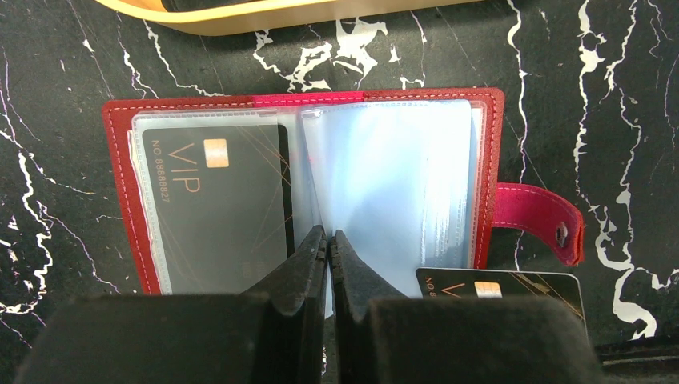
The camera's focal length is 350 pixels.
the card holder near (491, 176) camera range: 0.148 meters
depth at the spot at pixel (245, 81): 0.134 meters
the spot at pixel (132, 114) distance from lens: 0.132 meters
